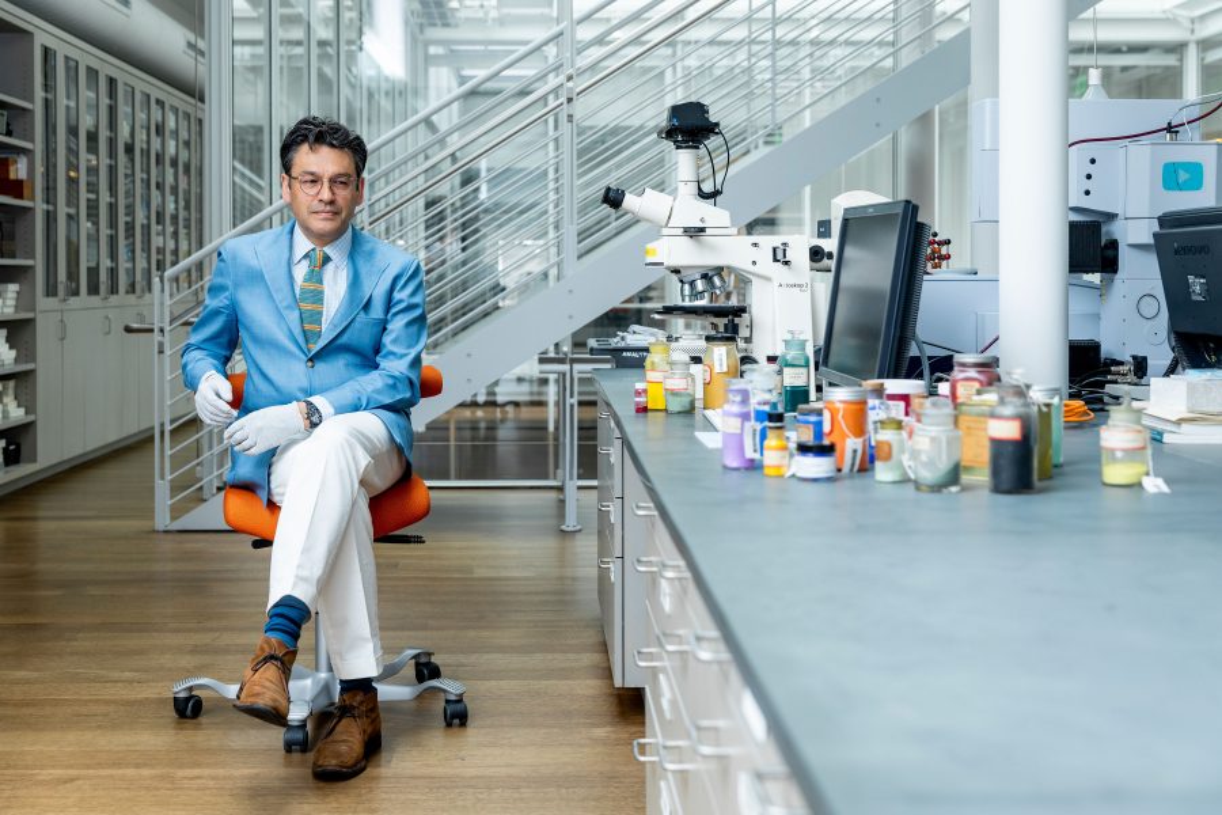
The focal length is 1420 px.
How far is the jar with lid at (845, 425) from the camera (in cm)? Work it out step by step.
Edge pixels: (845, 386), (848, 474)
Actual size ≈ 12.3 cm
Apparent size = √((848 - 845)² + (474 - 386)²) = 88 px
Depth = focal length · actual size / apparent size = 1420 · 12.3 / 88 = 198.5 cm
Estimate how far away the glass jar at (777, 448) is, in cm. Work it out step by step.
Edge pixels: (776, 411), (775, 477)
Actual size ≈ 9.0 cm
Apparent size = √((776 - 775)² + (477 - 411)²) = 66 px
Depth = focal length · actual size / apparent size = 1420 · 9.0 / 66 = 193.6 cm
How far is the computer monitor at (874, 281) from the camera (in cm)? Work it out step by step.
Edge pixels: (889, 200), (863, 382)
Actual size ≈ 32.3 cm
Apparent size = √((889 - 863)² + (382 - 200)²) = 184 px
Depth = focal length · actual size / apparent size = 1420 · 32.3 / 184 = 249.3 cm
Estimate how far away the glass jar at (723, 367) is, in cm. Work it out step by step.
Edge pixels: (720, 334), (720, 408)
Actual size ≈ 14.9 cm
Apparent size = 408 - 334 = 74 px
Depth = focal length · actual size / apparent size = 1420 · 14.9 / 74 = 285.9 cm
